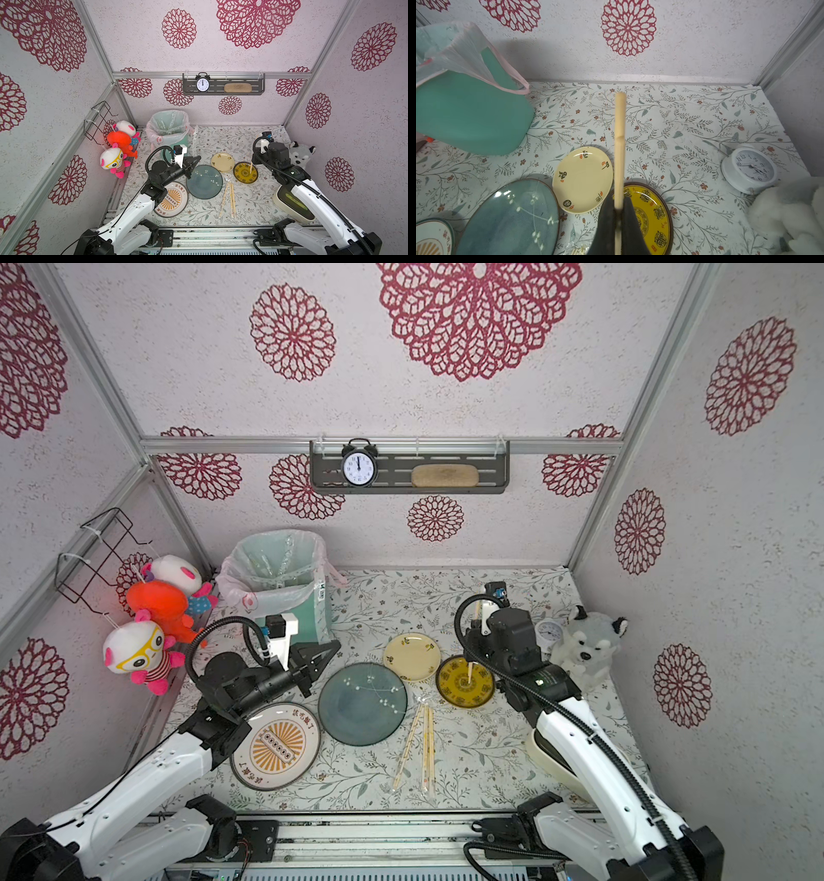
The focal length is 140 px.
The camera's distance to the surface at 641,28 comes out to 45 cm.
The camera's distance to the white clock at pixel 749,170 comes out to 31 cm.
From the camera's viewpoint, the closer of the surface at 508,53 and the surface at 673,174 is the surface at 673,174.
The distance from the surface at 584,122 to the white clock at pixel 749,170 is 44 cm.
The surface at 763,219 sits 26 cm from the camera.
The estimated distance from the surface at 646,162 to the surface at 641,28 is 39 cm.
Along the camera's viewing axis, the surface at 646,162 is 38 cm out.
